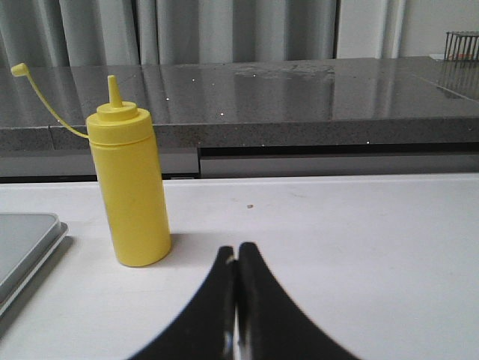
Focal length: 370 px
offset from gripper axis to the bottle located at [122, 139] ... 11.0 cm to the left, 2.1 cm down.
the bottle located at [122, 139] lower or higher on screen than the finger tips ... Higher.
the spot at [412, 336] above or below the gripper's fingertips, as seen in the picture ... Below.
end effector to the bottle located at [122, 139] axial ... 23.0 cm.
